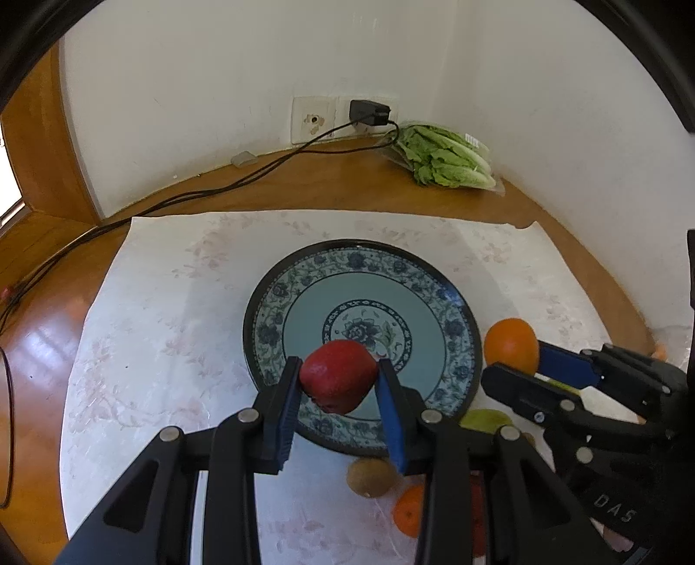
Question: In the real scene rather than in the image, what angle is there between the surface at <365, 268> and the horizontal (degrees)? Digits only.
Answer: 17

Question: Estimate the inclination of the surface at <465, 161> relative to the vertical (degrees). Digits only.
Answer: 50

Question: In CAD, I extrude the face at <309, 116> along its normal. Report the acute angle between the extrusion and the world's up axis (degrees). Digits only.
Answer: 83

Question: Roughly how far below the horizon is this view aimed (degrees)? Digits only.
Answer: 48

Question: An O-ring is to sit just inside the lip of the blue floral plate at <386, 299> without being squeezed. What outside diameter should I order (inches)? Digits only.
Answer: 6.4

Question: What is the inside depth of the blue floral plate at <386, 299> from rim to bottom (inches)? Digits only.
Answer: 0.6

